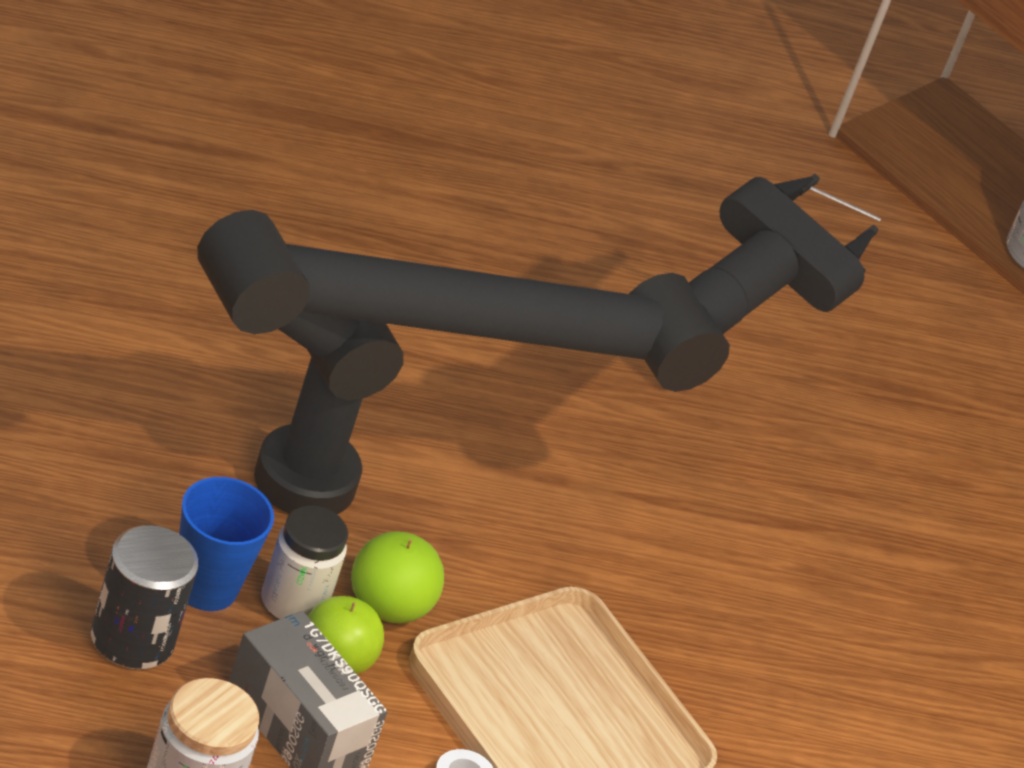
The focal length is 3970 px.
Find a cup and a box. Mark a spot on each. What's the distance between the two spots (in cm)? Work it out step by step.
Cup: pixel (223, 537), depth ≈ 350.2 cm
Box: pixel (307, 696), depth ≈ 334.0 cm
Offset in the image plane ≈ 15.2 cm
Depth offset = 350.2 - 334.0 = 16.2 cm
Total distance = sqrt(offset in the image plane^2 + depth offset^2) = sqrt(15.2^2 + 16.2^2) = 22.2 cm
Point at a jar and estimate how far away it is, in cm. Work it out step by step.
Location: (305, 561)
Edge pixels: (290, 614), (323, 507)
Size in the image = sqrt((323 - 290)^2 + (614 - 507)^2) = 112 px
True size ≈ 10.0 cm
Distance = focal length * true size / size in the image = 3970 * 10.0 / 112 = 354.5 cm
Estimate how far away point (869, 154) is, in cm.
418.6
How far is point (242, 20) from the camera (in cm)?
409.9
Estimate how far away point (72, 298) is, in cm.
373.0
